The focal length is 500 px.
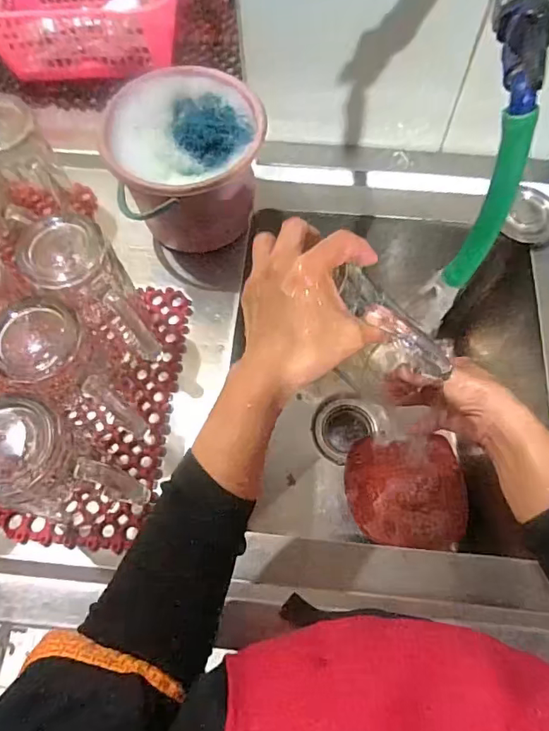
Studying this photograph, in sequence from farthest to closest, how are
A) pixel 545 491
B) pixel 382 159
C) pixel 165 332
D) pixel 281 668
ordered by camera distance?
pixel 382 159 → pixel 165 332 → pixel 545 491 → pixel 281 668

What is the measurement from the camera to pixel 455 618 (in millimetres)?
469

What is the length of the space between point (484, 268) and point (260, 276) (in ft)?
1.518

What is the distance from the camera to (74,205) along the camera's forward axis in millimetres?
651

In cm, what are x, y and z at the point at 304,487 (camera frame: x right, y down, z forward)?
(4.8, 19.3, 79.5)

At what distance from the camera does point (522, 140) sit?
324 millimetres

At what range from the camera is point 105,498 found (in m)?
0.505

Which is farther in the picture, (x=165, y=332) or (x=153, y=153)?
(x=165, y=332)

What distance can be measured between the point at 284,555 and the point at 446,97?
0.578 metres

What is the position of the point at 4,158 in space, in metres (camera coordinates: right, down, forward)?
(-0.284, -0.218, 0.525)

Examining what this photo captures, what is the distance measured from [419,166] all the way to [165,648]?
2.099 feet

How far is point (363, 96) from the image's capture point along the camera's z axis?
0.613 metres

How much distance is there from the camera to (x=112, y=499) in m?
0.506

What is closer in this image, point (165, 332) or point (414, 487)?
point (165, 332)

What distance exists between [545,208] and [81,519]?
65.1 cm

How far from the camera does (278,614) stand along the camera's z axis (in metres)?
0.447

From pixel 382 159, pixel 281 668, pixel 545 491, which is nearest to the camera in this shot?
pixel 281 668

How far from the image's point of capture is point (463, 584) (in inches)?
18.89

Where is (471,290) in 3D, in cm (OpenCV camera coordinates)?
(27.7, -10.5, 71.5)

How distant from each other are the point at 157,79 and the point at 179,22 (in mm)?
310

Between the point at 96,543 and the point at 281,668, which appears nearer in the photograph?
the point at 281,668

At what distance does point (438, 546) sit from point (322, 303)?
1.751 ft

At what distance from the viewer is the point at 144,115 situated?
54.5 centimetres
